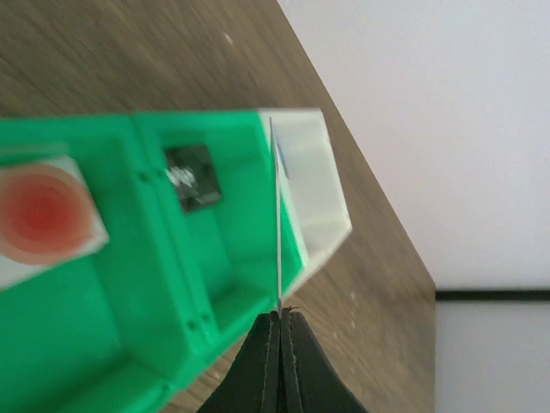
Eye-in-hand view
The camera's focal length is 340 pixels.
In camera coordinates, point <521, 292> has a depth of 89.8 centimeters.
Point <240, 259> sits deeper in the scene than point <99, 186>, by 12.2 centimeters.
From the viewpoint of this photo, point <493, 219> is 73.0 centimeters away.
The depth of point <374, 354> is 57.8 centimeters.
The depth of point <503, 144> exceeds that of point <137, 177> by 39.8 centimeters.
